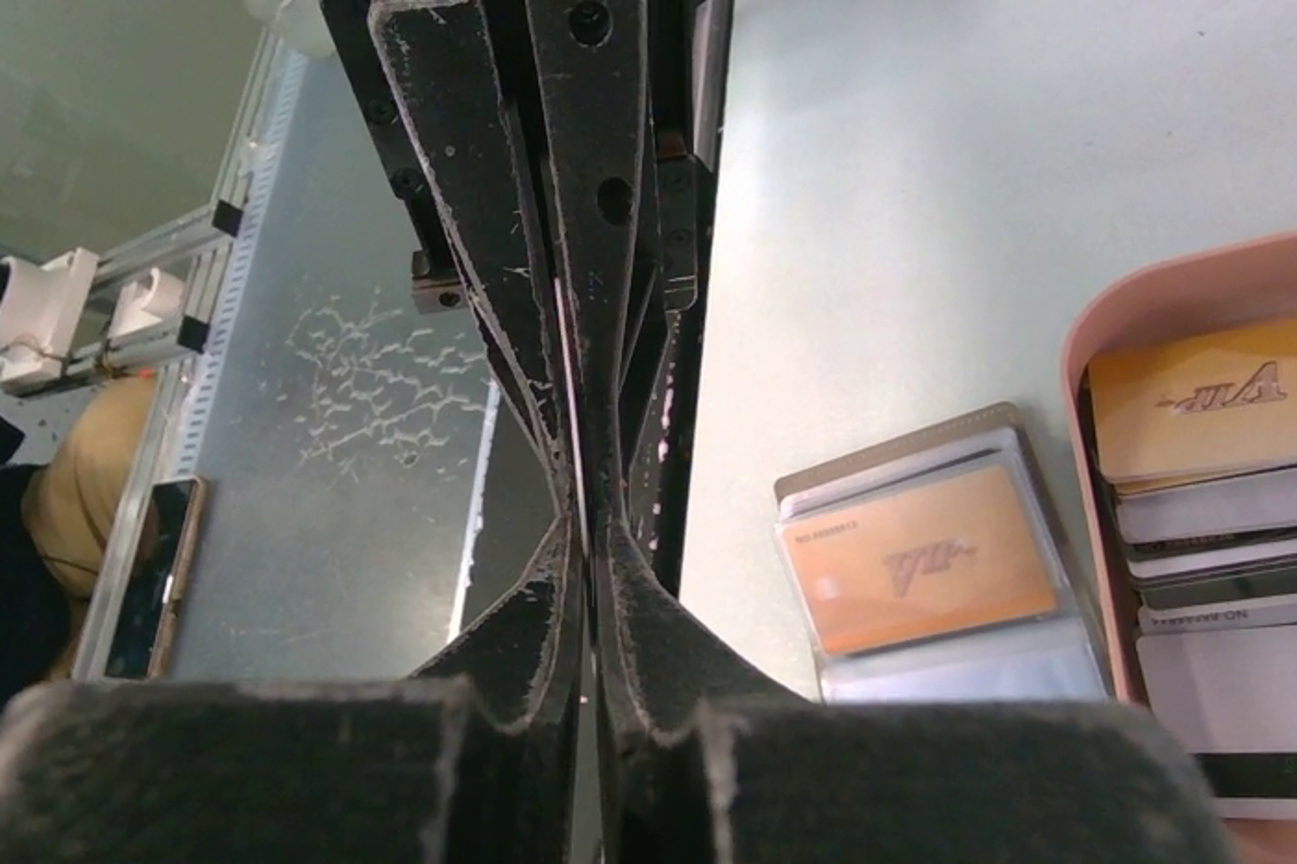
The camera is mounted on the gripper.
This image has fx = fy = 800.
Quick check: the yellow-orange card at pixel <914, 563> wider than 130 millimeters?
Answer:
no
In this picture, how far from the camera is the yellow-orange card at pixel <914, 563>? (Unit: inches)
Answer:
11.9
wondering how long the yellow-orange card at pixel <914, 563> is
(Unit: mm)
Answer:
85
